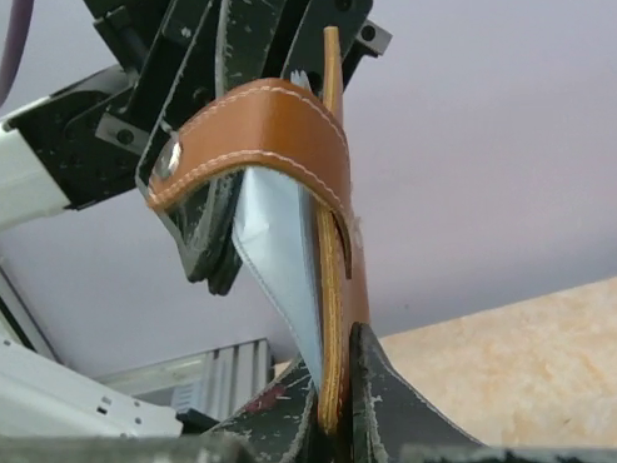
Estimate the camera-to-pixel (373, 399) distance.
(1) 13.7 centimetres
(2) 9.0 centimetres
(2)

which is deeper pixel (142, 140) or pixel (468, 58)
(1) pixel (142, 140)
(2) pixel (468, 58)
(2)

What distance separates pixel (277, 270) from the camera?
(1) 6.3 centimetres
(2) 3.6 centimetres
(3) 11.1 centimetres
(3)

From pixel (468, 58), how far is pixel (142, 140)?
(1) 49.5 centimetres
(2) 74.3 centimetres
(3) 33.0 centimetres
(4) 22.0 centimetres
(1)

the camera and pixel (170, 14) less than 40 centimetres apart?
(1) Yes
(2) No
(1)

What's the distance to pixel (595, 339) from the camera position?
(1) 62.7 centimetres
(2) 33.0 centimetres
(1)

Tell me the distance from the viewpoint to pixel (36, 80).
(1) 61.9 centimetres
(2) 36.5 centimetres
(1)

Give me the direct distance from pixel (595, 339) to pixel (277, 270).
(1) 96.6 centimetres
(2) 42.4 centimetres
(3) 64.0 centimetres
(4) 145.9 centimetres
(3)

